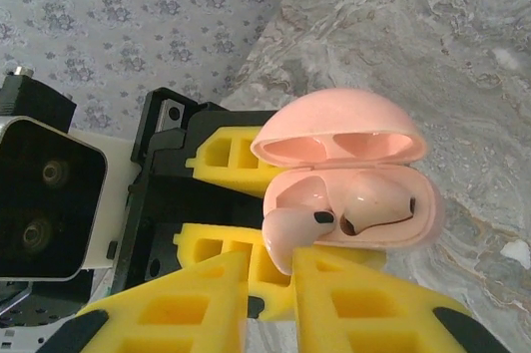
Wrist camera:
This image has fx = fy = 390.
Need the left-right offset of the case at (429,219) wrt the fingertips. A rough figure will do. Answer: 4 cm right.
